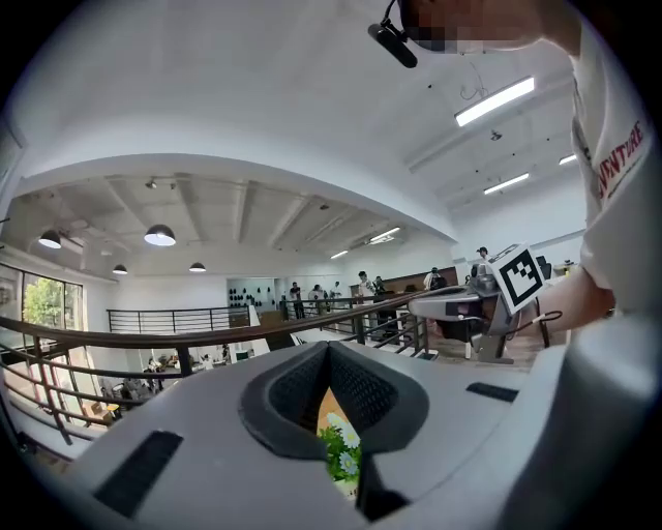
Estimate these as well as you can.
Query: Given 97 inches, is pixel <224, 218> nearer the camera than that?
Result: no
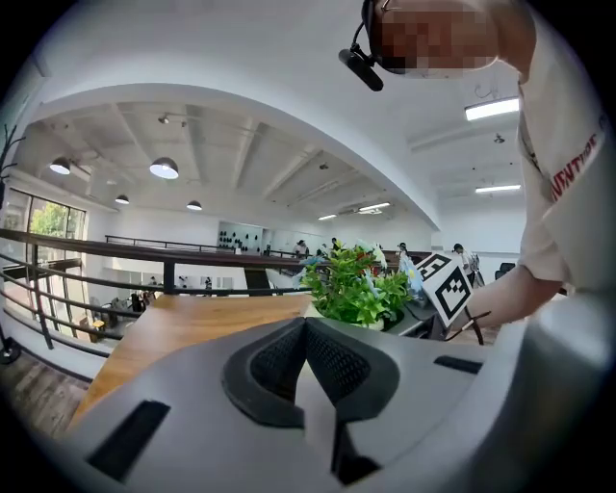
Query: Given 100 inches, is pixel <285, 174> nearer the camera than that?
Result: no
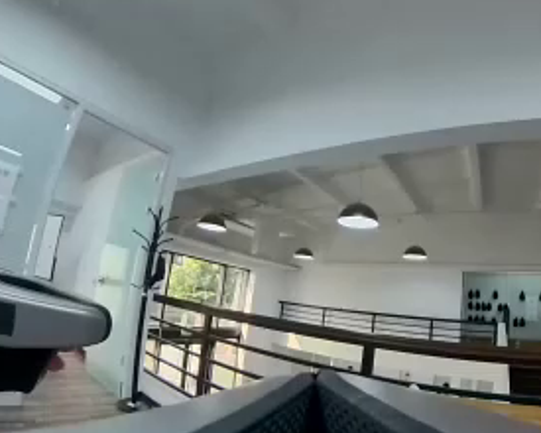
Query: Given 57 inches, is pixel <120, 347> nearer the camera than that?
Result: no
